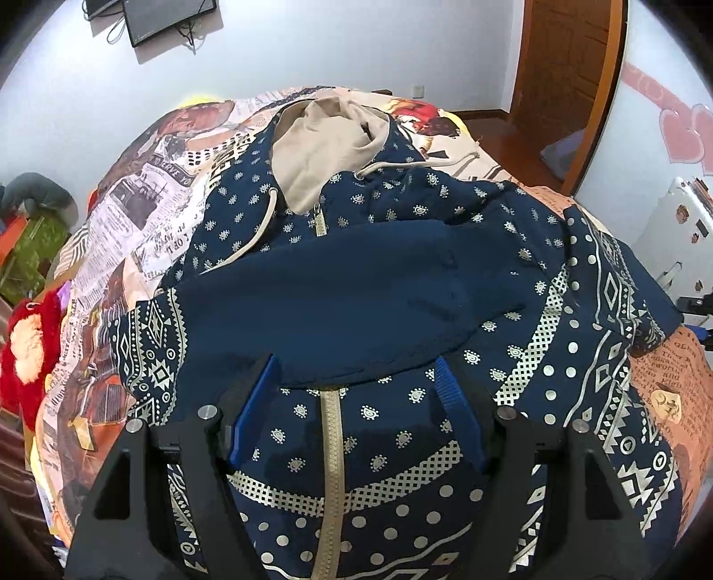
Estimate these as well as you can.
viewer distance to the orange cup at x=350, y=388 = Can't see any orange cup.
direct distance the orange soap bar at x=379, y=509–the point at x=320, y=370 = Not in this picture.
viewer distance to the navy hoodie at x=356, y=293 = 21 cm.
range to the point at x=522, y=109 = 149 cm.
blanket pixel = x=146, y=215
